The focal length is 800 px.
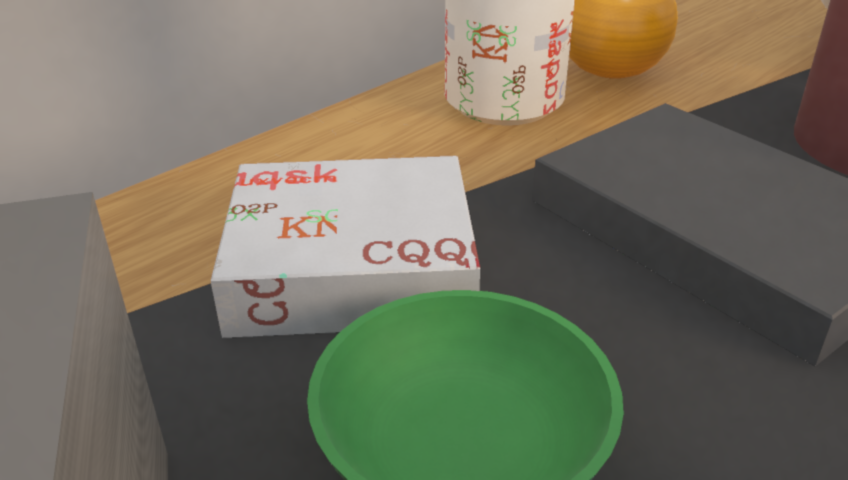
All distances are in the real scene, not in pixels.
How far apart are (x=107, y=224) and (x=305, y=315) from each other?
118mm

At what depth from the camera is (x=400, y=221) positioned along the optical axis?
289 millimetres

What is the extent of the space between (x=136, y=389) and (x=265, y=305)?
0.07 meters

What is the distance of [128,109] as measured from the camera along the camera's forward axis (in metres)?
0.55

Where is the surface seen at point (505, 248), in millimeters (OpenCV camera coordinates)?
(32, 3, 320)

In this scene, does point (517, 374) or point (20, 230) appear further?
point (517, 374)

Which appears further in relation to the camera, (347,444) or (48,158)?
(48,158)

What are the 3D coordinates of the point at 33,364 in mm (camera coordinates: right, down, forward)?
(-67, 21, 138)

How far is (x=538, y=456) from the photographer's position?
22.9 centimetres

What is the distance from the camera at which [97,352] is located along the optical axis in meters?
0.16

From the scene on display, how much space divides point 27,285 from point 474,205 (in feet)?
0.70

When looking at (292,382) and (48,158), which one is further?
(48,158)

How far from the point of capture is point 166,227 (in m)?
0.34

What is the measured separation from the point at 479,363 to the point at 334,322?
0.174 feet

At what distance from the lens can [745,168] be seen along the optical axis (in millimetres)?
327

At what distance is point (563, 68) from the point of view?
0.40 metres

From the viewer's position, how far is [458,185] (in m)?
0.31

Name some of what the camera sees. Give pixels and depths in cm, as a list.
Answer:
- bowl (464, 393): 25.0 cm
